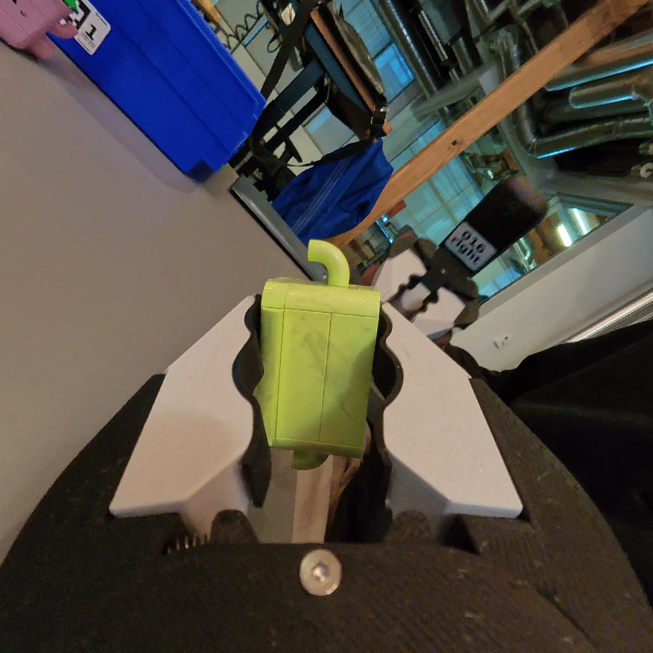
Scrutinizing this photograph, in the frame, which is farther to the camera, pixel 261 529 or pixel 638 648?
pixel 261 529

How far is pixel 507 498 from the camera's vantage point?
0.06 meters

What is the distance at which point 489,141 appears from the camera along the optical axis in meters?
4.83

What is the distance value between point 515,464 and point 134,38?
408 millimetres

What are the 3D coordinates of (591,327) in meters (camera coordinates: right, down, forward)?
(2.064, 0.015, 2.737)

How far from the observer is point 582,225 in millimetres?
3655

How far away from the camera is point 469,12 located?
373.3cm

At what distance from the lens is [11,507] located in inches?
3.81

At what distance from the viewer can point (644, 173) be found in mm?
2727

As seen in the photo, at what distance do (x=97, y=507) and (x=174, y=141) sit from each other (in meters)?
0.37

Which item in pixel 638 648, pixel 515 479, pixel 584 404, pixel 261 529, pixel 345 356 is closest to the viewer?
pixel 638 648

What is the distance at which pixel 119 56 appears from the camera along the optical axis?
12.12 inches

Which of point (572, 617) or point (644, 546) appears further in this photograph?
point (644, 546)

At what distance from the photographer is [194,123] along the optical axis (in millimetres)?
337

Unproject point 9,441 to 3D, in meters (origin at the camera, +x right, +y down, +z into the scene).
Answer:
(-0.097, 0.035, 0.105)

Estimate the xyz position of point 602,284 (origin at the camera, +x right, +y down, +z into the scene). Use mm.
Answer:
(2182, -318, 2789)

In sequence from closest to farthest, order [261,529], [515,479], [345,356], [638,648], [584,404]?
[638,648], [515,479], [345,356], [261,529], [584,404]

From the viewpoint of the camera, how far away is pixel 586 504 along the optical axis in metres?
0.06

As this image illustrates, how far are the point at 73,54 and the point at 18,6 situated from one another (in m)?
0.09

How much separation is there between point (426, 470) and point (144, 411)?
0.06 metres

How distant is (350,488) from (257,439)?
19.5 cm

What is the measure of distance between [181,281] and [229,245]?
123 mm
